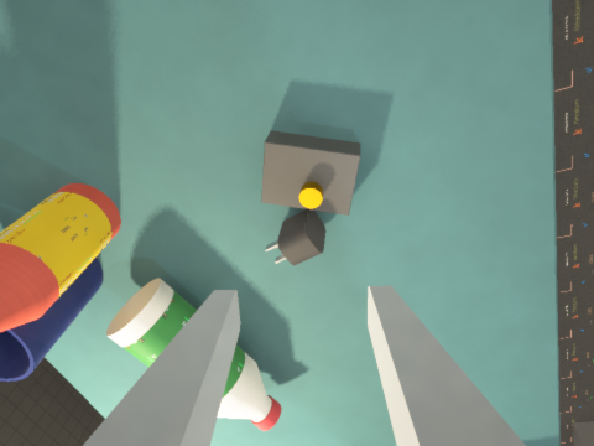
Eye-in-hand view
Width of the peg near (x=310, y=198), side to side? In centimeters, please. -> around 1.5 cm
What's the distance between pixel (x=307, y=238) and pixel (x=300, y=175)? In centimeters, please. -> around 4.3 cm
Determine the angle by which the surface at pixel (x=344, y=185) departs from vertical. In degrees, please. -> around 90 degrees
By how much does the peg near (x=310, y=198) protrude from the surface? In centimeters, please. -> around 0.9 cm
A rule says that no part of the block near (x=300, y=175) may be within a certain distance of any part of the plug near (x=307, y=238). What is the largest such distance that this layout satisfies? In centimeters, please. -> around 0.8 cm
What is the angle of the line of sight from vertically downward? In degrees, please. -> around 33 degrees
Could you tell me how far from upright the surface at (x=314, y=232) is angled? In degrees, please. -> around 1 degree
